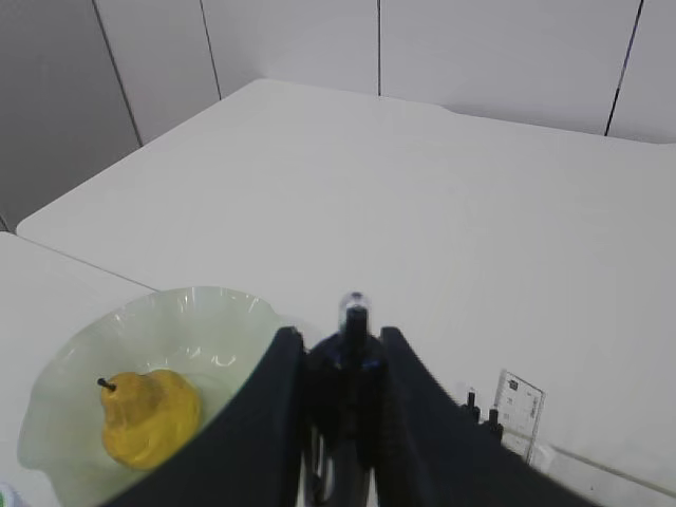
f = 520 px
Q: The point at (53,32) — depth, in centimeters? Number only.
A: 119.5
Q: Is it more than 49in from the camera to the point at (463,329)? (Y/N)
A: N
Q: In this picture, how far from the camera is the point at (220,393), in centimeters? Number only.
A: 47.4
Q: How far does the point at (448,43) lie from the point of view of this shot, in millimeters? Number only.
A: 919
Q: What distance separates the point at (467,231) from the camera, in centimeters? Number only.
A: 65.2
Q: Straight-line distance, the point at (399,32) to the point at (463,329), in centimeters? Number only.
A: 63.2
